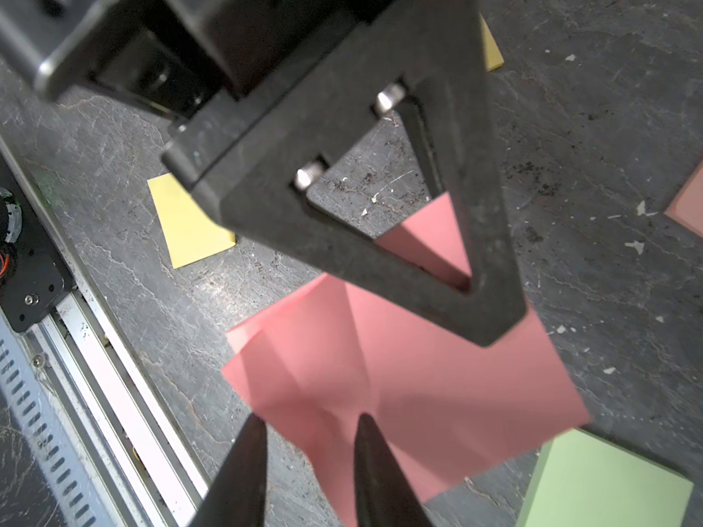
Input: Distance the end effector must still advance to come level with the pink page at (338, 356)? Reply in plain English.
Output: Counting only the direction the gripper points, the pink page at (338, 356) is ahead of the jaw tips by 1.1 cm.
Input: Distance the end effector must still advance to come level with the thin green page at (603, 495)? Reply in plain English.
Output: Counting only the direction the gripper points, the thin green page at (603, 495) is ahead of the jaw tips by 7.2 cm.
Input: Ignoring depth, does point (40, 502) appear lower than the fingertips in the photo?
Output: Yes.
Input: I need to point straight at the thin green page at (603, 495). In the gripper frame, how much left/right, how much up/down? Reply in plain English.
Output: The alignment correction needed for the thin green page at (603, 495) in the gripper's own frame is 18.5 cm to the right and 15.9 cm down.
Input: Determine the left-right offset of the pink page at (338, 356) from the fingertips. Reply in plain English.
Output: To line the gripper up with the pink page at (338, 356), it needs to move 0.6 cm to the right.
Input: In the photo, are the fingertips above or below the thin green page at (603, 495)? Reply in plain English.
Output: The fingertips appear above the thin green page at (603, 495) in the photo.
